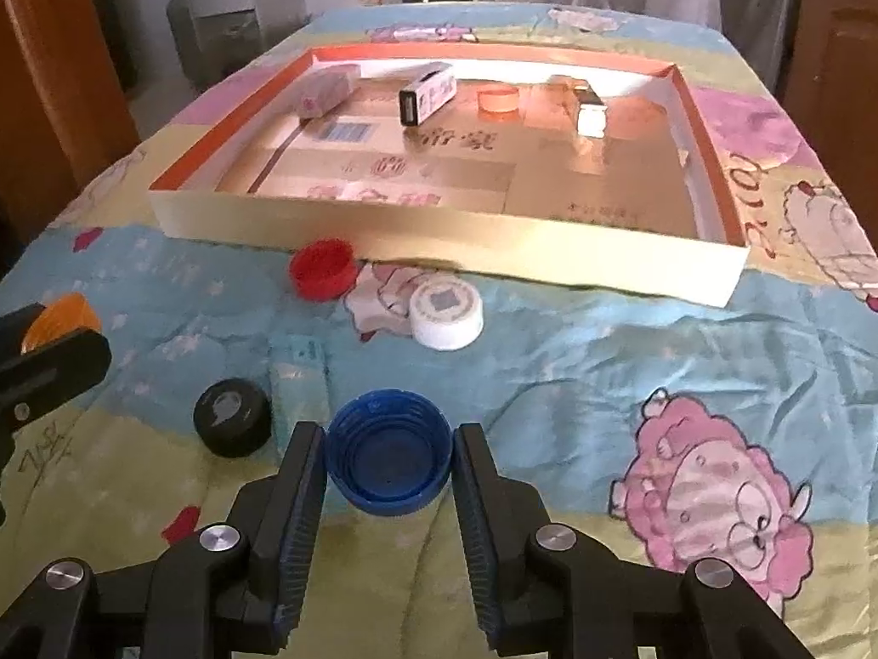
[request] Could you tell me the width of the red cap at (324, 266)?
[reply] 30 millimetres
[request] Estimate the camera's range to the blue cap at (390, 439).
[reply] 125 millimetres
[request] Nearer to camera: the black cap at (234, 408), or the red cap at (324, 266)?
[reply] the black cap
